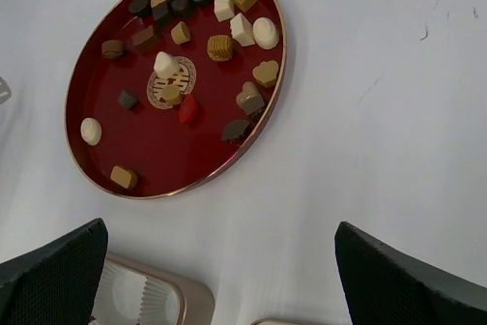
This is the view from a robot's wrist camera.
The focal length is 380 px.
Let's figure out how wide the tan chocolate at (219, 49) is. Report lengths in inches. Just about 1.1in.
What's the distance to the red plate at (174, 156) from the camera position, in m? Somewhere near 0.428m.
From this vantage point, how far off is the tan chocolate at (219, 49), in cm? It's about 41.5cm away.
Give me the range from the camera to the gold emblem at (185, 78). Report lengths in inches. 17.8in, roughly.
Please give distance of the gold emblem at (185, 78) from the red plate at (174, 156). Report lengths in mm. I'd say 98mm.
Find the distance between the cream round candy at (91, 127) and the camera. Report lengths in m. Approximately 0.482m.
